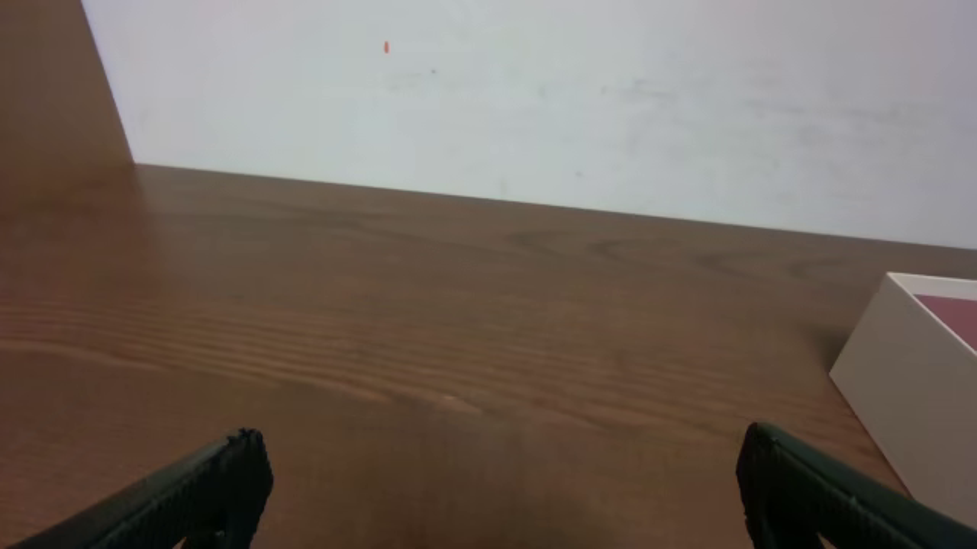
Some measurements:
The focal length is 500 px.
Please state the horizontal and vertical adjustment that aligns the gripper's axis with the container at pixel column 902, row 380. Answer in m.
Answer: right by 0.245 metres, then down by 0.112 metres
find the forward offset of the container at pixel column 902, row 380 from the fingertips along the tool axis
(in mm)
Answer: 165 millimetres
